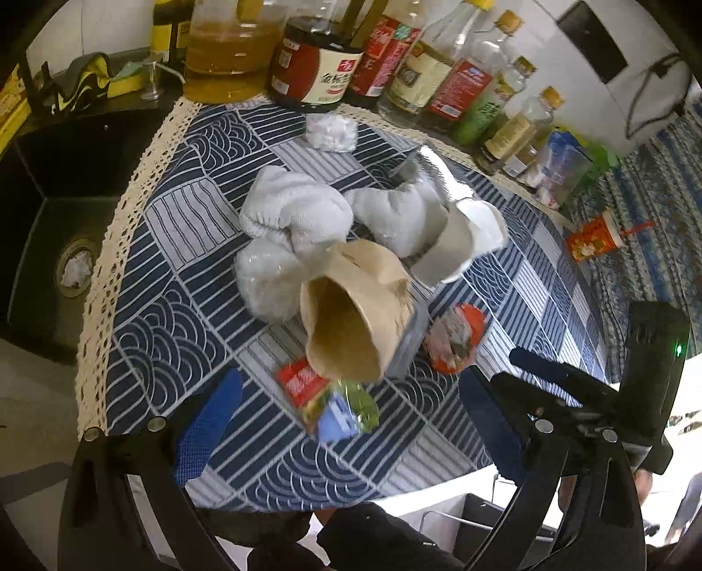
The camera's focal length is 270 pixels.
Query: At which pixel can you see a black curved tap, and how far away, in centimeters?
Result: I can't spot any black curved tap.
Query: Locate the white paper cup and estimate the distance from the camera (centimeters).
Result: (461, 246), 20.1 cm
Query: Pick the nearer of the orange wrapper at (454, 338) and pixel (509, 292).
Result: The orange wrapper at (454, 338).
